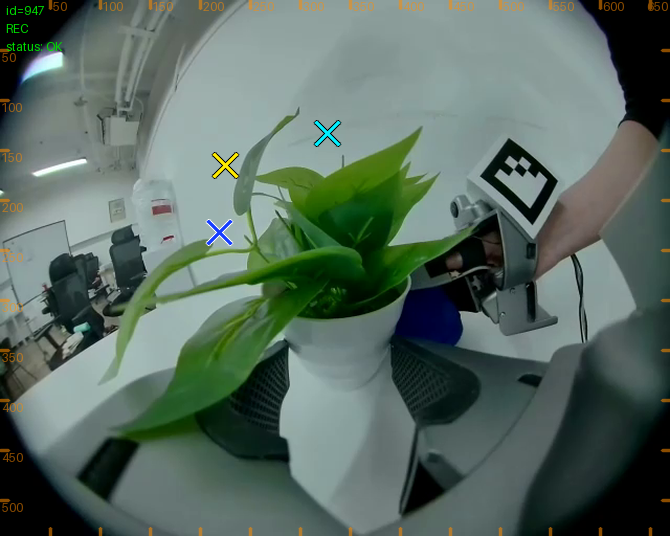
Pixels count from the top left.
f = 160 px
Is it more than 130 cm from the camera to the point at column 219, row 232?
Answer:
no
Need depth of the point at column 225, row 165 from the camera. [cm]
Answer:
43.1 cm
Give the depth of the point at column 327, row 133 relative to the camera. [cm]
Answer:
27.3 cm
